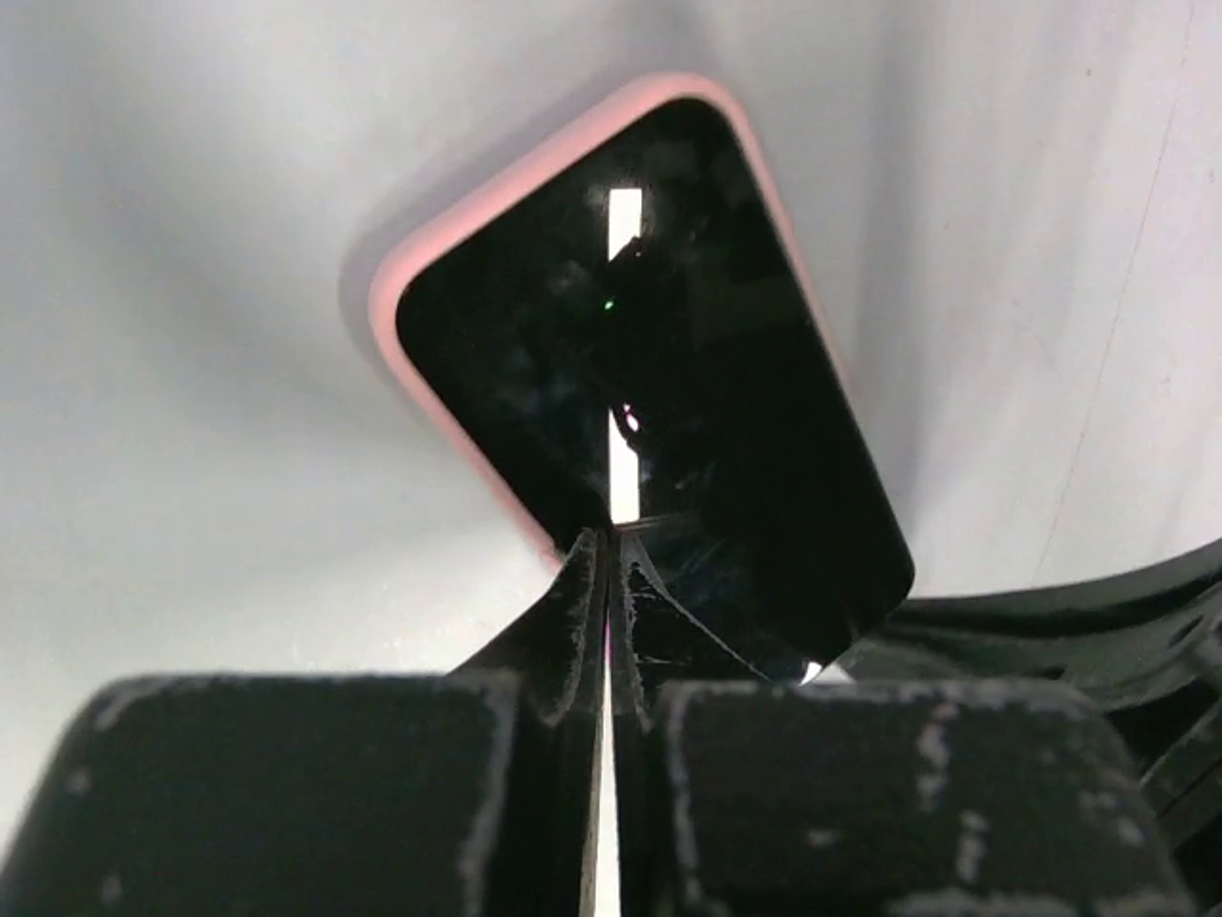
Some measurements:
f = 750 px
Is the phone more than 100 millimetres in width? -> No
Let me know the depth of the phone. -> 138 millimetres
